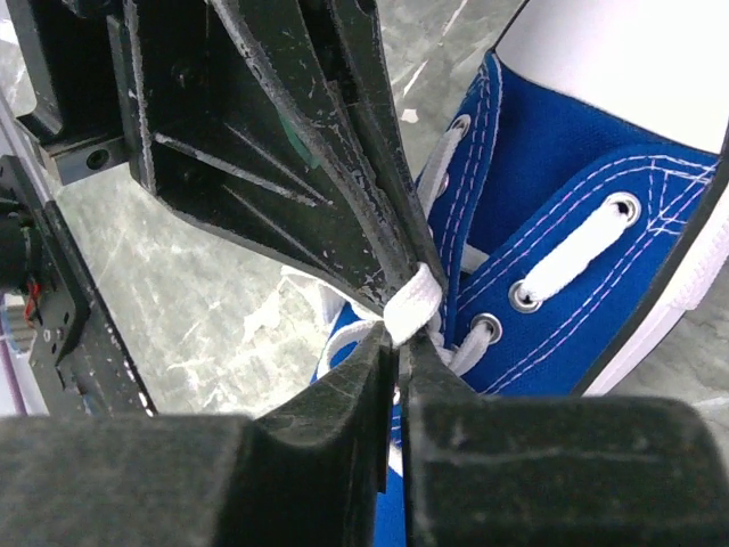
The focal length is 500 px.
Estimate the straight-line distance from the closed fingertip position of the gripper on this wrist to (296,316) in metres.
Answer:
0.110

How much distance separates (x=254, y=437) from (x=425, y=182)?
116 mm

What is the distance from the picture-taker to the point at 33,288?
1.405 feet

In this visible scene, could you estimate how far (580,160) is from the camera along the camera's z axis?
121mm

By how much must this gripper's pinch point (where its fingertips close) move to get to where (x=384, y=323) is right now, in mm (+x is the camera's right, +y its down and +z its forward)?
(-5, -4, -12)

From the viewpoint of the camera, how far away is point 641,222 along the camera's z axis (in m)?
0.117

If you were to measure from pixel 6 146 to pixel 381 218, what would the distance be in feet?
1.700

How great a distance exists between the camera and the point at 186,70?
119 mm

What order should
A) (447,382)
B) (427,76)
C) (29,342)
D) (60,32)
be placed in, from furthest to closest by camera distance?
(29,342) → (427,76) → (60,32) → (447,382)

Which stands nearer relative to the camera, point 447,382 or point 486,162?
point 447,382

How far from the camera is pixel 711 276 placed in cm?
12.3

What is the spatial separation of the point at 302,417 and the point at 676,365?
12.3 centimetres

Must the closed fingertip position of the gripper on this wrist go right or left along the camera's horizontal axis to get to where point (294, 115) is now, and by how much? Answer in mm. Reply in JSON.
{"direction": "left", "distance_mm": 25}

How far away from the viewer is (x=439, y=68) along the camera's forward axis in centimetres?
19.4

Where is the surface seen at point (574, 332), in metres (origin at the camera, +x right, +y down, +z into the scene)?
(0.056, 0.016, 0.127)

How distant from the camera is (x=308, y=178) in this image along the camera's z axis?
0.123 m

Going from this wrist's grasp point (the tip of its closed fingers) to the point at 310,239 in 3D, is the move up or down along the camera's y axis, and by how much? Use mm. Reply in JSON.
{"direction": "up", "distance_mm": 27}

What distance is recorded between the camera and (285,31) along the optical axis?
10.0 cm

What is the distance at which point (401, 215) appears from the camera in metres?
0.123

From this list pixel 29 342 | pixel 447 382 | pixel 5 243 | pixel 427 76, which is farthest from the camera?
pixel 29 342

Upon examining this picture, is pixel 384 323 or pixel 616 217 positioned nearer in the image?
pixel 616 217

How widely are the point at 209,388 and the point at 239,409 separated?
0.029 metres

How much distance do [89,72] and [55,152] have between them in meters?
0.021

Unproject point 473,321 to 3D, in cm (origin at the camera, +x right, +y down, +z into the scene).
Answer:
(3.0, 1.3, 13.5)

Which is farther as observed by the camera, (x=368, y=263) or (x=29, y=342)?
(x=29, y=342)

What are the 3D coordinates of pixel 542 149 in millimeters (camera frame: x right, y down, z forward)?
(47, -33, 126)
